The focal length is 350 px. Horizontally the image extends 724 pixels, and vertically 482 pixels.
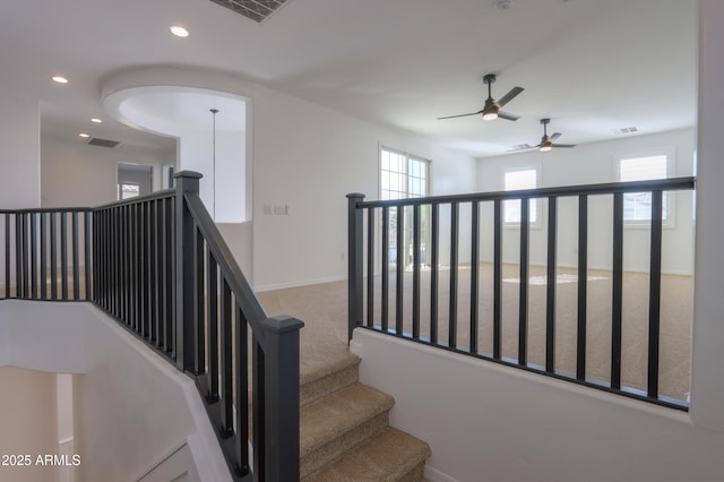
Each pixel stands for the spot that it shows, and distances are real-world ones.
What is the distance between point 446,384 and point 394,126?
505 centimetres

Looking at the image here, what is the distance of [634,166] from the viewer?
684 cm

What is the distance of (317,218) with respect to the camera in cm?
510

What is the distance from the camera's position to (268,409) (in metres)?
1.03

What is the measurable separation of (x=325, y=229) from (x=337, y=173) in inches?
35.2

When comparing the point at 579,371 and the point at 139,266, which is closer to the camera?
the point at 579,371

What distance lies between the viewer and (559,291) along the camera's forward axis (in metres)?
4.55

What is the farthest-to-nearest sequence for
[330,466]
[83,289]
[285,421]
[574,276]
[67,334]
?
[574,276]
[83,289]
[67,334]
[330,466]
[285,421]

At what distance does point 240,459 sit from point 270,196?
3603mm

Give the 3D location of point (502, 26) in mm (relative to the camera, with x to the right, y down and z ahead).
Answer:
(1252, -1905, 3102)

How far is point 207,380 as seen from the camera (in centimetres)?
162

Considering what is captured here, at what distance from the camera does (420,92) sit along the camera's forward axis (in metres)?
4.59

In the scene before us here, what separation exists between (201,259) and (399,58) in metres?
3.09

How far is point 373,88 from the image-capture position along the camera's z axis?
4.49m

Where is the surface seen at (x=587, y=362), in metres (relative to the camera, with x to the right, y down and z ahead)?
(1.36, 0.73, 2.10)

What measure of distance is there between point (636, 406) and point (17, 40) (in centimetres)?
523

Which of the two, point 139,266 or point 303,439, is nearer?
point 303,439

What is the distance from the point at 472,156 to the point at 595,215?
302cm

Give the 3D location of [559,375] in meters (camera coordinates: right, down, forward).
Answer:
(0.90, 0.61, 1.60)

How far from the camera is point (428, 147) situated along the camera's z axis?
23.7ft

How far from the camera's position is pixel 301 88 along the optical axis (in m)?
4.48

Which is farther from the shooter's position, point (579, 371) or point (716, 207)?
point (579, 371)

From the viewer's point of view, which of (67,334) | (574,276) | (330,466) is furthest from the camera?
(574,276)
